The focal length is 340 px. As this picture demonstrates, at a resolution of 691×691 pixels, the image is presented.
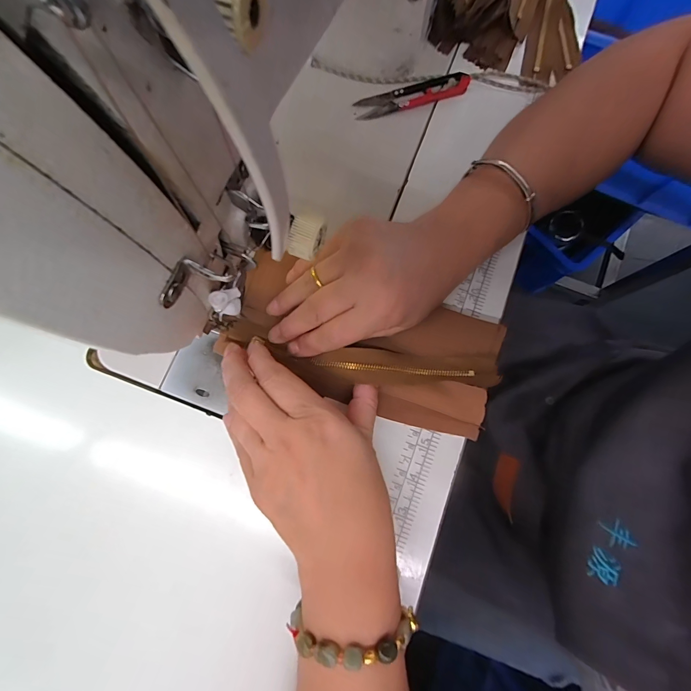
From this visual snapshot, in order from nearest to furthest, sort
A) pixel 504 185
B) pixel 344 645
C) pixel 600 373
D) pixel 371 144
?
pixel 344 645 → pixel 504 185 → pixel 371 144 → pixel 600 373

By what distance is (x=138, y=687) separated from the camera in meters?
0.341

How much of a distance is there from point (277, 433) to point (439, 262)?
0.150 meters

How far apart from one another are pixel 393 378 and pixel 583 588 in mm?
171

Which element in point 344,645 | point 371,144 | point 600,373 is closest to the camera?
point 344,645

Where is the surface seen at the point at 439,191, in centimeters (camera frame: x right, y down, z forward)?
(8.3, -13.6, 30.4)

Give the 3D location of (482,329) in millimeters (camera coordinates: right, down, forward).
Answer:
(107, -12, 269)

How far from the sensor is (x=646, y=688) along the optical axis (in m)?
0.168

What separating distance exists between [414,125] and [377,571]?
0.349 metres

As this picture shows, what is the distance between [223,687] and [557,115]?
0.644 m

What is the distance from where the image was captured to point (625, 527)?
0.693ft

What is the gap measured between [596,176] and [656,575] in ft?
0.887

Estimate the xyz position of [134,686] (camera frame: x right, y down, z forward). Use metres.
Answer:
(-0.209, 0.338, 0.340)

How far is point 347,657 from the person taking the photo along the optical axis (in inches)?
6.89

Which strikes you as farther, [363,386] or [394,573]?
[363,386]

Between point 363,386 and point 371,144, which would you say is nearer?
point 363,386

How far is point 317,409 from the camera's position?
0.679 feet

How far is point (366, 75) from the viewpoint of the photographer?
0.318 metres

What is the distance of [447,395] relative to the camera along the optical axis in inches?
9.96

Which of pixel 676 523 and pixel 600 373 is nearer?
pixel 676 523

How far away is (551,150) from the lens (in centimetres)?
27.0

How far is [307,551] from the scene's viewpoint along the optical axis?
19.5 cm

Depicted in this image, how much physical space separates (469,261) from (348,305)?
95 millimetres
